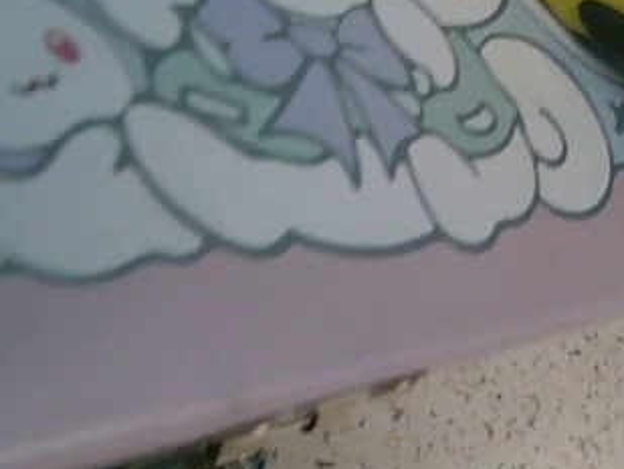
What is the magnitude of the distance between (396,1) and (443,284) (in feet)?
0.09

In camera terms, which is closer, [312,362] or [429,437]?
[312,362]

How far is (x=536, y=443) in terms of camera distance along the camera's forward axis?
6.88 inches

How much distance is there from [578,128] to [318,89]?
0.114 feet

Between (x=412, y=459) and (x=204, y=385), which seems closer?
(x=204, y=385)

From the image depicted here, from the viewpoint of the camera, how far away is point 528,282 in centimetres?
6.9

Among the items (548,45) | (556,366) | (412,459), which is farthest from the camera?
(556,366)

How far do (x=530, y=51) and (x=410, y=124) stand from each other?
0.076ft

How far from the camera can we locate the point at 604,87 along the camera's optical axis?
0.09m

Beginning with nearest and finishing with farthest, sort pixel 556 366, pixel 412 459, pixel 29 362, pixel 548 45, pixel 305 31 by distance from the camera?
pixel 29 362
pixel 305 31
pixel 548 45
pixel 412 459
pixel 556 366

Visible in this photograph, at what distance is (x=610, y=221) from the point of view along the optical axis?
3.17 inches

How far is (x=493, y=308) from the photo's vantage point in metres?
0.07

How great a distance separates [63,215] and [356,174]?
0.02 m

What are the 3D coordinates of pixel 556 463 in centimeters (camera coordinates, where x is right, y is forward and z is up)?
(5.8, 17.6, -5.4)

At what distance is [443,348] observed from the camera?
0.06 m

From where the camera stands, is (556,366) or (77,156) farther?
(556,366)

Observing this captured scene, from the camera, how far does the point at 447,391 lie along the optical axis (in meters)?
0.17

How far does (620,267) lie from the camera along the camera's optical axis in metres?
0.08

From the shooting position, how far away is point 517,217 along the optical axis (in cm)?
7.1

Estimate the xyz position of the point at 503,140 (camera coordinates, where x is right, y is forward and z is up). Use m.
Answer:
(0.018, 0.074, 0.009)

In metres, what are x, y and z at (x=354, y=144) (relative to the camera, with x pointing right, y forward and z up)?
(0.003, 0.063, 0.007)
